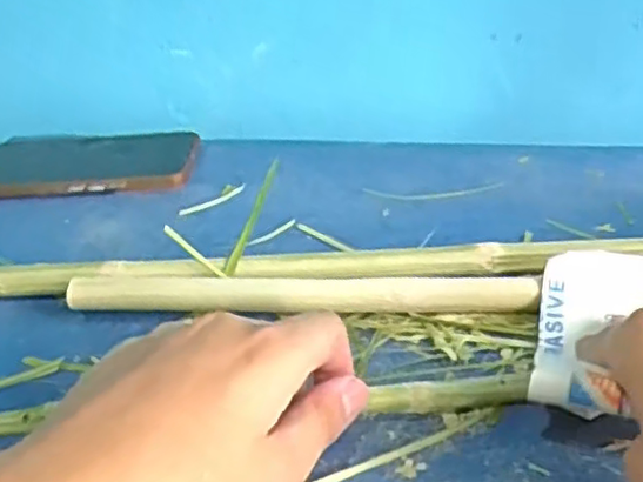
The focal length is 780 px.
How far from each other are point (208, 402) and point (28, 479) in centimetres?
6.0

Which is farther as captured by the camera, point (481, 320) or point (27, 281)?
point (27, 281)

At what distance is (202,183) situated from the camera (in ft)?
1.79

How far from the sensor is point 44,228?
0.50 metres

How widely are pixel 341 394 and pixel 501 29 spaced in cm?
52.9

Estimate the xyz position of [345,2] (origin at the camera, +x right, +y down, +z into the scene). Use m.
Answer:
(0.023, -0.229, 0.748)

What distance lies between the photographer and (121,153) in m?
0.58

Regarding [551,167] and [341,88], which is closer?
[551,167]

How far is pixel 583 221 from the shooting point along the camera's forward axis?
18.36 inches

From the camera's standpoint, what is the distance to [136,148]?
22.91 inches

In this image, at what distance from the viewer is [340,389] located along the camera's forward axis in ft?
1.03

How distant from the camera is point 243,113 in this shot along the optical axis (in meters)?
0.80

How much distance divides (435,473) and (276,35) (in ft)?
1.80

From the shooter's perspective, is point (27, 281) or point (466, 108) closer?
point (27, 281)

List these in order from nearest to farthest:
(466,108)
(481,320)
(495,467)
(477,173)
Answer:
(495,467) → (481,320) → (477,173) → (466,108)

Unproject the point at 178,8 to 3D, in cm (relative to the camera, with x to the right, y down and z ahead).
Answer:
(-14.2, -23.0, 77.6)

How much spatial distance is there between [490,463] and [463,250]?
0.447 ft

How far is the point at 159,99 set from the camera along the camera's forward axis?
32.89 inches

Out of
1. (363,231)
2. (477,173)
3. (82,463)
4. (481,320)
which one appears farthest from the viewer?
(477,173)

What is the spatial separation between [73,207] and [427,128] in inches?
14.82

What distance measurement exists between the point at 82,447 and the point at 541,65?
0.62m

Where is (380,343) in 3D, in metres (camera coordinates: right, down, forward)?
(0.029, 0.051, 0.381)

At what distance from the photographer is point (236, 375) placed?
27.6 centimetres
